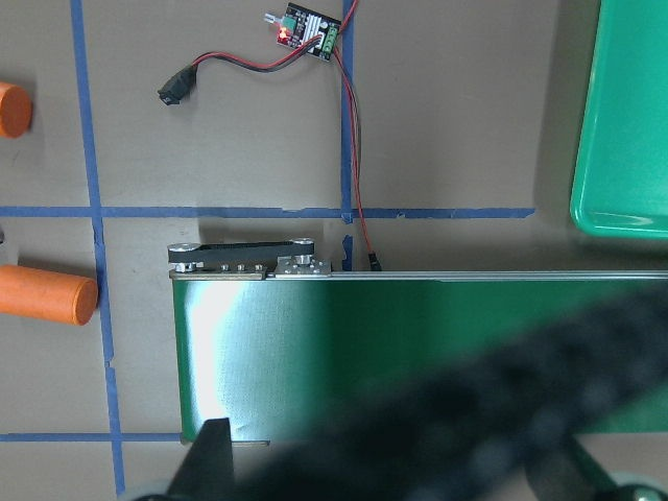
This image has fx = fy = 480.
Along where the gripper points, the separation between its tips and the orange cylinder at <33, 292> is 273 millimeters.
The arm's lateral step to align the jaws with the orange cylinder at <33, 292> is 288 millimeters to the left.
